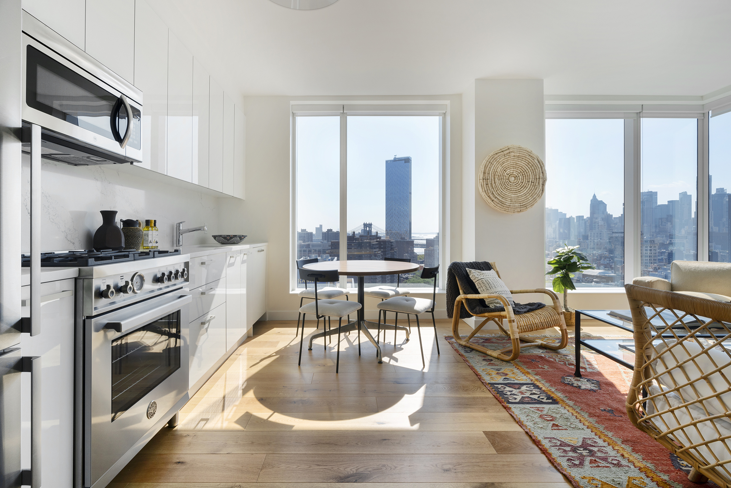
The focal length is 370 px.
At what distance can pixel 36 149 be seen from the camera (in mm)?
977

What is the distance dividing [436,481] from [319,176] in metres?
3.78

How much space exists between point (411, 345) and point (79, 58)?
118 inches

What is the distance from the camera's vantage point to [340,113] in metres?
4.65

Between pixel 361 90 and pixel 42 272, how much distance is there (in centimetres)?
378

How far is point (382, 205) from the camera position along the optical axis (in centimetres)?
471

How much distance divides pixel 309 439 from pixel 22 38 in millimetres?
2014

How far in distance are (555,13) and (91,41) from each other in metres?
3.04

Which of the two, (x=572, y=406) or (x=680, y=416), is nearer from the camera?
(x=680, y=416)

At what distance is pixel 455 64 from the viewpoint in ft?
11.9

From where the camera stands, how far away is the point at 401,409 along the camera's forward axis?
2.17 m

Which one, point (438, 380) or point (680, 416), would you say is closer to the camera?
point (680, 416)

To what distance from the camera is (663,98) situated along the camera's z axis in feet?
14.5

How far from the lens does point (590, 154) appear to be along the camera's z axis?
455 centimetres

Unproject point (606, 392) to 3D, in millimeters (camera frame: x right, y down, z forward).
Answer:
(1579, 972, 2347)

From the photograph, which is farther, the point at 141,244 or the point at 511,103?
the point at 511,103

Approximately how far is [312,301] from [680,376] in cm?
312

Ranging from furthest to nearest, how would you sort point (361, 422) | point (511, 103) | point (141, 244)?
point (511, 103), point (141, 244), point (361, 422)

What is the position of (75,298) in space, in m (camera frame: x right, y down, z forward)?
(-1.00, 0.19, 1.31)

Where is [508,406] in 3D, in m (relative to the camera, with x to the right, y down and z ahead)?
(0.86, 0.98, 2.17)

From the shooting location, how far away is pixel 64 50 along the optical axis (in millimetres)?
1513

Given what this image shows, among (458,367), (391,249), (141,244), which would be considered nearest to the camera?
(141,244)

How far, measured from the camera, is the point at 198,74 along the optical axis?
3.08 metres
